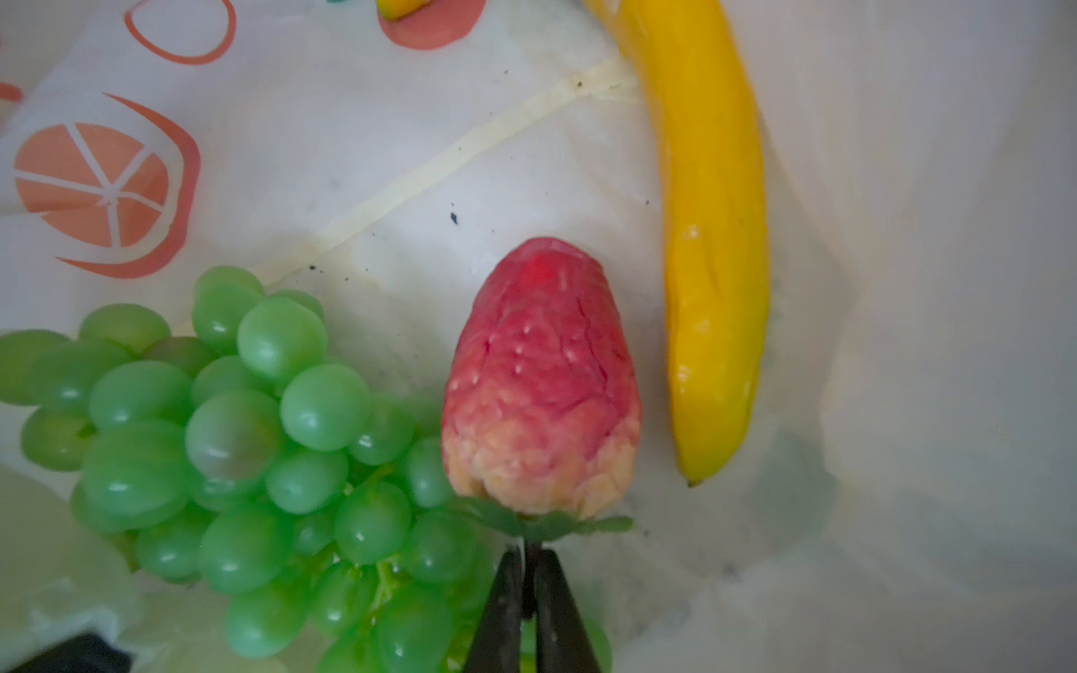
Toward the yellow banana, the red strawberry @ (539,378) must move in the image in this vertical direction: up.
For the yellow banana to be centred across the width of the image, it must move to the left.
Taking the yellow banana as reference, the red strawberry @ (539,378) appears on the left side in the photo.
